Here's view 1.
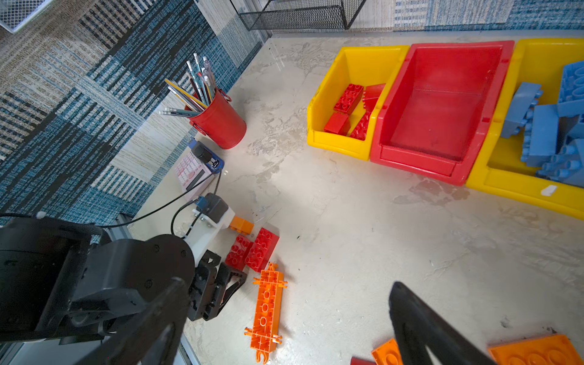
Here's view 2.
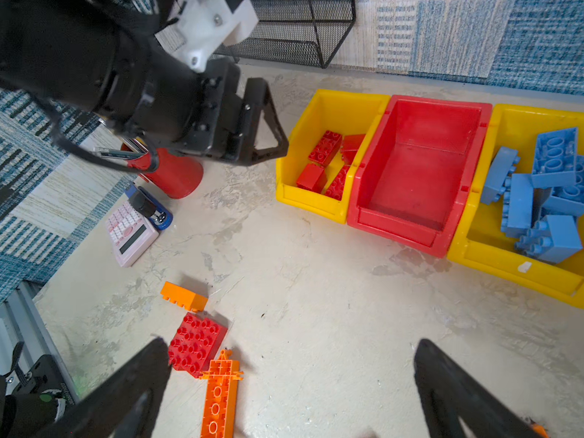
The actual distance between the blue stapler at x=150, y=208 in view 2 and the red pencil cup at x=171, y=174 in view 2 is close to 7 cm.
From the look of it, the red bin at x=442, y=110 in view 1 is 34 cm from the camera.
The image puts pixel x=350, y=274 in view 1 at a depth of 30 cm.
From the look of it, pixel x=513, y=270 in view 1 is 23 cm from the camera.
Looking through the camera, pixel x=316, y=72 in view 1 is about 52 cm away.
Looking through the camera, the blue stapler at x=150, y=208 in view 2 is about 46 cm away.
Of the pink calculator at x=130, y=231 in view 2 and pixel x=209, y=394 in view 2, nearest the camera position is pixel x=209, y=394 in view 2.
